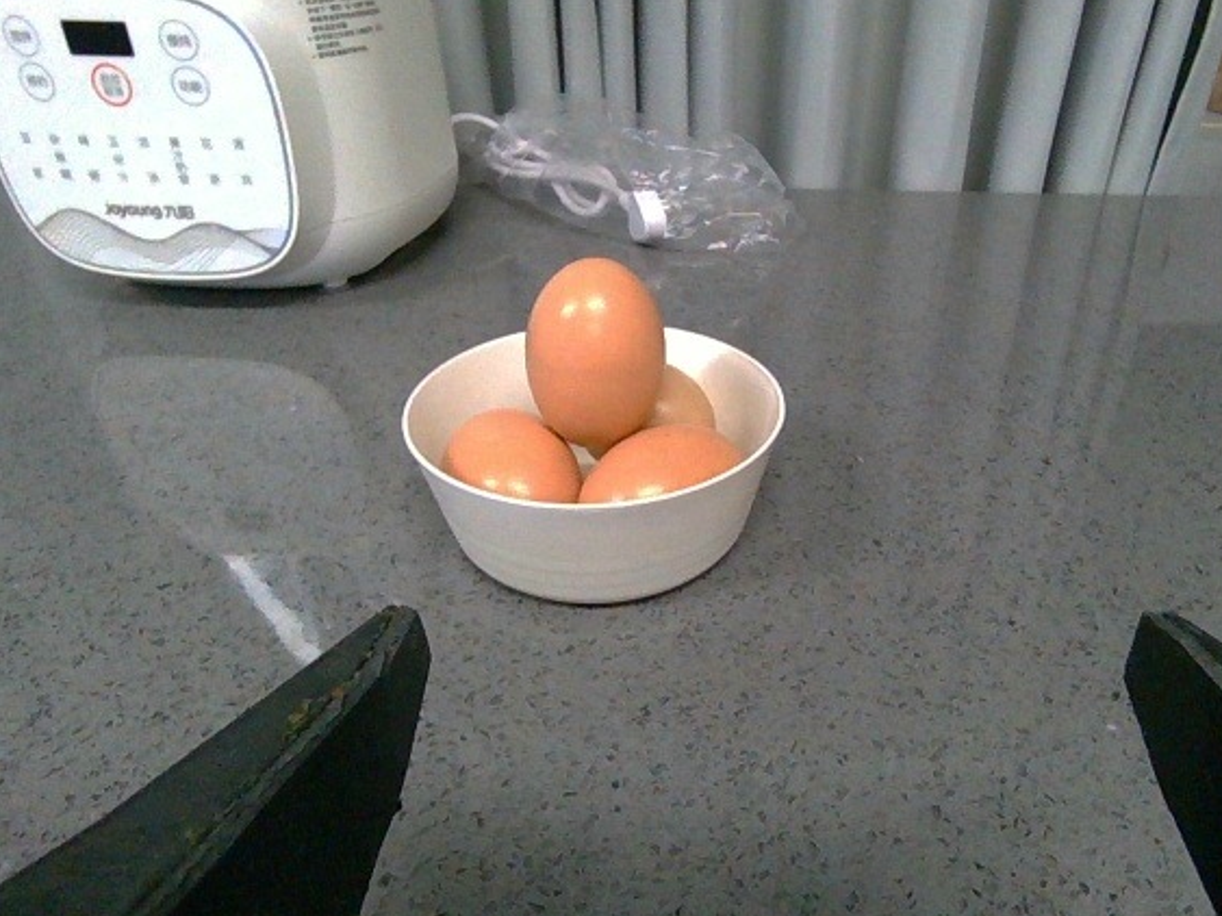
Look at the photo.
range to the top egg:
25.1 centimetres
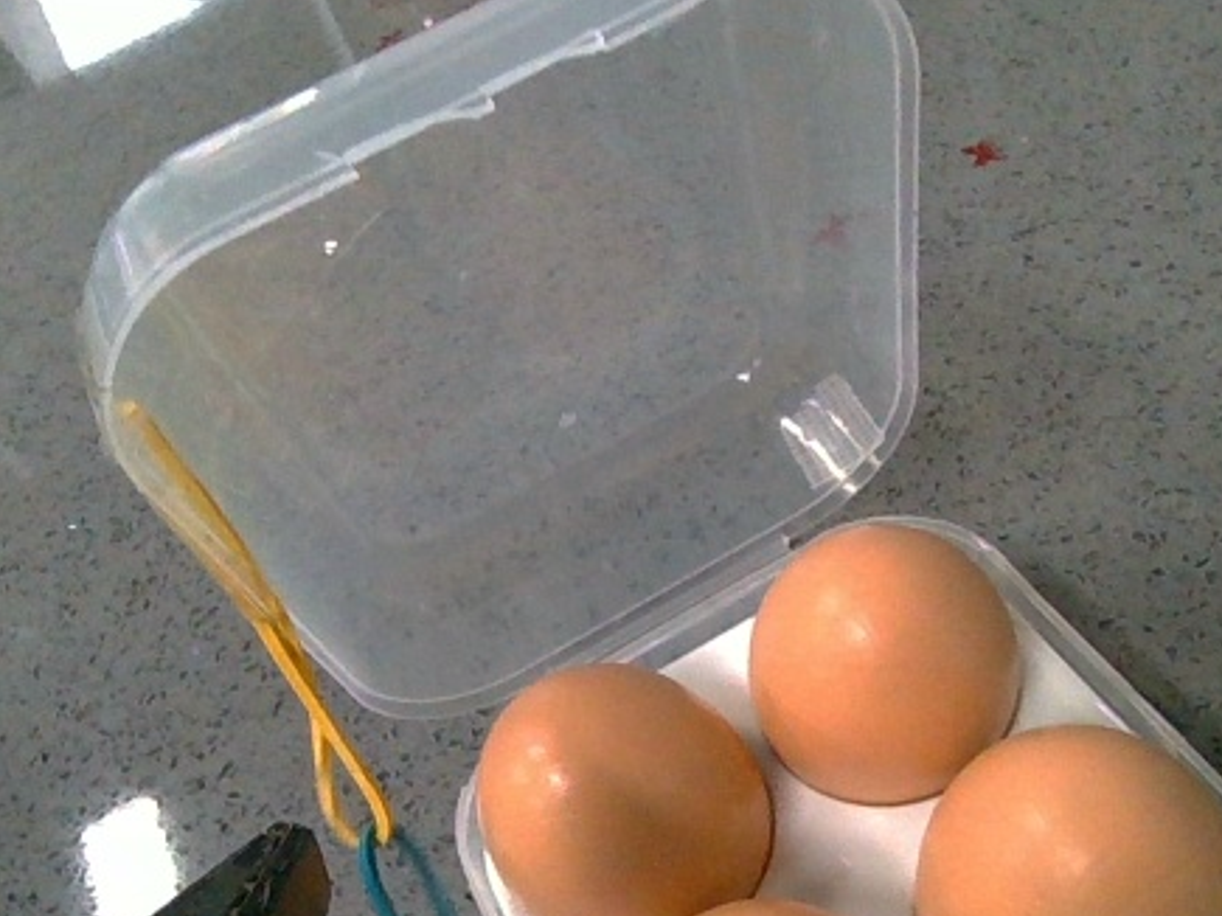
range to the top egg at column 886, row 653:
15.5 centimetres
